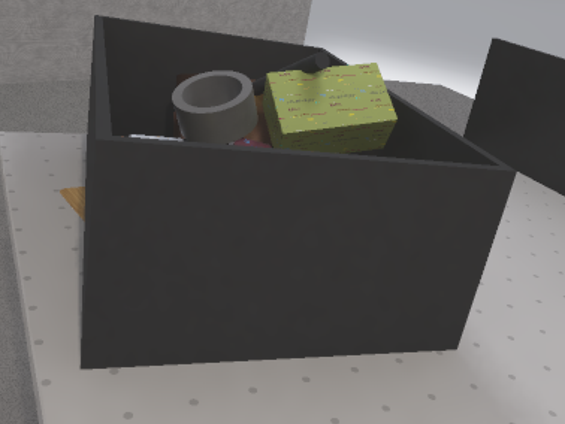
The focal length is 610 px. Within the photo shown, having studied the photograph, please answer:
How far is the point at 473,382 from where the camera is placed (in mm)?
638

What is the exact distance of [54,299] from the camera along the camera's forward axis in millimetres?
650

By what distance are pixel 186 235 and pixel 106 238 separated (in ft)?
0.212

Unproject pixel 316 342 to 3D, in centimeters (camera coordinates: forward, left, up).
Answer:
(62.5, -3.5, -13.3)

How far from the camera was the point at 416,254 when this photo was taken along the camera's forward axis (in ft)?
2.003

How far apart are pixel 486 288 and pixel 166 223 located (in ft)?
1.650

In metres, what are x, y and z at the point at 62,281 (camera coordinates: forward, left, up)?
(0.681, 0.241, -0.075)

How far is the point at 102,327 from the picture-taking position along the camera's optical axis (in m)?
0.549

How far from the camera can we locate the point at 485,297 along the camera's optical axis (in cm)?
81.0

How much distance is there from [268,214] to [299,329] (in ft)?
0.449

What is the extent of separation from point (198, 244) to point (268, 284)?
83 millimetres

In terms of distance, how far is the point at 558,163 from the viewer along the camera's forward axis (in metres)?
1.289

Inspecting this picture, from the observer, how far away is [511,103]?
1.393 m

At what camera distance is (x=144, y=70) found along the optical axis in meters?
1.035

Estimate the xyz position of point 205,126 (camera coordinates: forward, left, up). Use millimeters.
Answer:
(730, 92, 103)

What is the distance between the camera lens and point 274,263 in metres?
0.568
